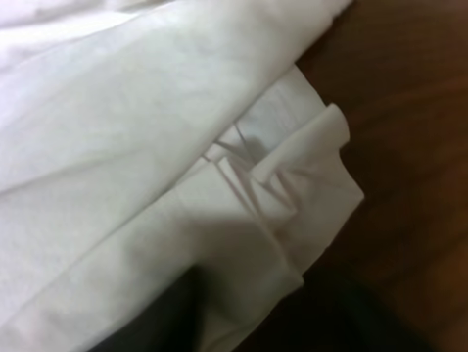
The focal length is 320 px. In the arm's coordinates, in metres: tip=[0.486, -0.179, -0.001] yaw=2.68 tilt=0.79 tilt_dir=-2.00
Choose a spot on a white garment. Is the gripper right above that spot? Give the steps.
White garment: pixel (127, 185)
Spot straight below the gripper: (266, 291)
Gap right in the image ≈ -0.045 m
Gap up in the image ≈ 0.031 m
Image right, in the arm's axes = (cos(yaw), sin(yaw)) = (cos(2.68), sin(2.68)) = (-0.895, 0.445)
Image up, in the arm's axes = (-sin(yaw), cos(yaw)) = (-0.445, -0.895)
Move = gap right × image right + gap up × image up = -0.045 × (-0.895, 0.445) + 0.031 × (-0.445, -0.895) = (0.026, -0.048) m
Goal = tip + move = (0.486, -0.179) + (0.026, -0.048) = (0.512, -0.227) m
Length of the move = √(0.026² + (-0.048)²) = 0.055 m
Lined up (within 0.02 m)? 0.055 ≥ 0.02, so no
